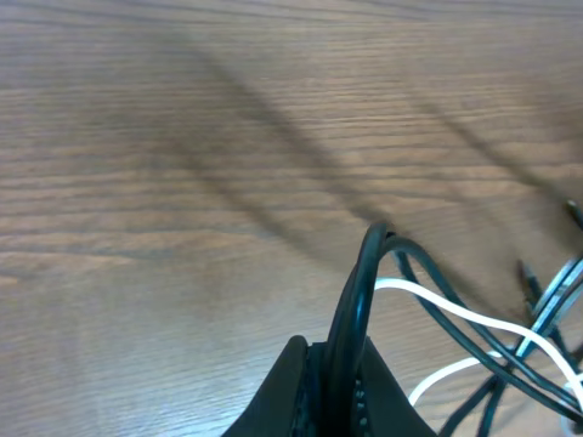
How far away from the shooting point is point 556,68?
0.40 meters

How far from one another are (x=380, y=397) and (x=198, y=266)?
0.26 meters

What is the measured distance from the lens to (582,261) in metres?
0.34

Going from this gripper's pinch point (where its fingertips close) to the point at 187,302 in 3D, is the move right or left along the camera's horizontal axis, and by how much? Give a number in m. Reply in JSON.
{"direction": "left", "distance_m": 0.084}

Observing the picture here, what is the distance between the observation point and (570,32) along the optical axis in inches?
16.38

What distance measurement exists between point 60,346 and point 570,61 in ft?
1.80

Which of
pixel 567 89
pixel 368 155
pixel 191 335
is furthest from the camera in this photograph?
pixel 567 89

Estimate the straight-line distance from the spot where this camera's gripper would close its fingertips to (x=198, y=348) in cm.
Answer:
22.1

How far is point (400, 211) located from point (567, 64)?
27.6 cm

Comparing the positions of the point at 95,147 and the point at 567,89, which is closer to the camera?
the point at 95,147

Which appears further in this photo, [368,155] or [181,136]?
[368,155]

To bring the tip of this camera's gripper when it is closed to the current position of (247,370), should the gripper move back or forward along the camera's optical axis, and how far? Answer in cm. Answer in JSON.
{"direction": "forward", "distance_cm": 20.0}

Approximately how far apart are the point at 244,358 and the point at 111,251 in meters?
0.12

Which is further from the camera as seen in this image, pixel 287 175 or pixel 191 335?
pixel 287 175

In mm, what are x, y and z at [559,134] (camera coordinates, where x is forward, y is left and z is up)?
(384, -280, 89)

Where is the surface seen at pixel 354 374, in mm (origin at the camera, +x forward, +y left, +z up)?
(75, -12, -30)

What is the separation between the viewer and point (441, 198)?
0.35 m

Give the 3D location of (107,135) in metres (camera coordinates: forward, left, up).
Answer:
(0.315, 0.139, 0.064)

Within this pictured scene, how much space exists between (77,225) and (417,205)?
10.61 inches

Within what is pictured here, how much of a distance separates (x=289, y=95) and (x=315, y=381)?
301 millimetres

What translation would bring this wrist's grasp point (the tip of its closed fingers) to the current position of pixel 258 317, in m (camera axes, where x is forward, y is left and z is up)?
(0.209, 0.033, -0.041)

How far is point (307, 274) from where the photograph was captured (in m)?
0.32

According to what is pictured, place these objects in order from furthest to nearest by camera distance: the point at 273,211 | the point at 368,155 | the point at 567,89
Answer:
the point at 567,89 → the point at 368,155 → the point at 273,211

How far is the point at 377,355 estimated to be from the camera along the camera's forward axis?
80 mm

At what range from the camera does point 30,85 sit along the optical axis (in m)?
0.31

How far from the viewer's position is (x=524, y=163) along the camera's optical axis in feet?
1.21

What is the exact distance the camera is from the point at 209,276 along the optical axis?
0.30 m
